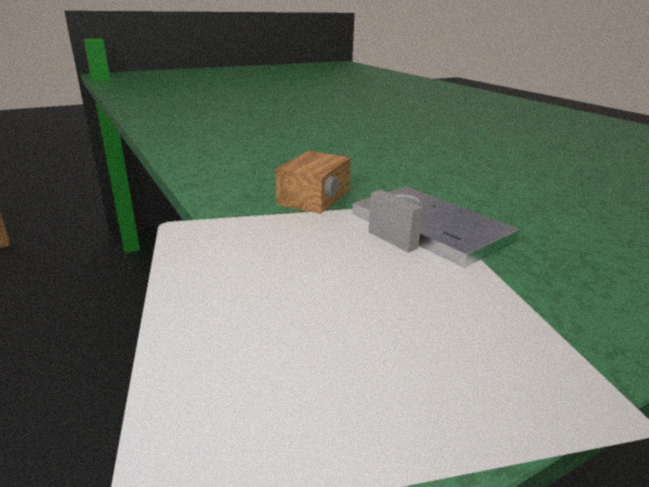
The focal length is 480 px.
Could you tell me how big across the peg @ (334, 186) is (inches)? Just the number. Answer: 1
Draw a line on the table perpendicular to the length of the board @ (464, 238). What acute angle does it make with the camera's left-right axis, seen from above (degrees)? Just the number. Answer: 40
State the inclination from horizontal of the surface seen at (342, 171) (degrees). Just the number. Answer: 90
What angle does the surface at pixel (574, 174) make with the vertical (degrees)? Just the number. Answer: 90
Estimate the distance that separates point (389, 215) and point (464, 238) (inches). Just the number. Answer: 4
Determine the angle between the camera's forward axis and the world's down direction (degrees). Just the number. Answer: 63
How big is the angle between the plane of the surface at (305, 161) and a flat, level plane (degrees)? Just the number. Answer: 0
